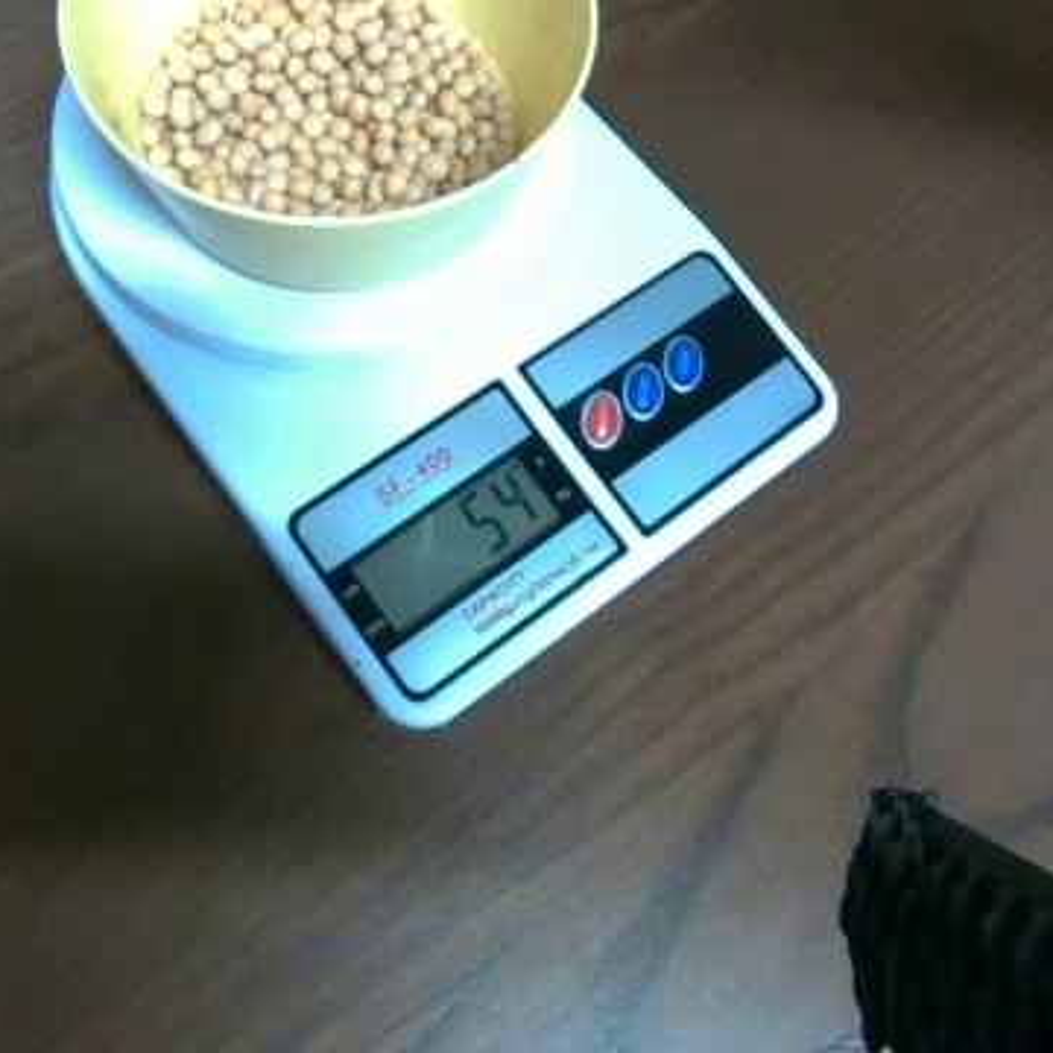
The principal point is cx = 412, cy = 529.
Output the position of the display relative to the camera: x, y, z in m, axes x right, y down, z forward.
(0.018, -0.001, 0.238)
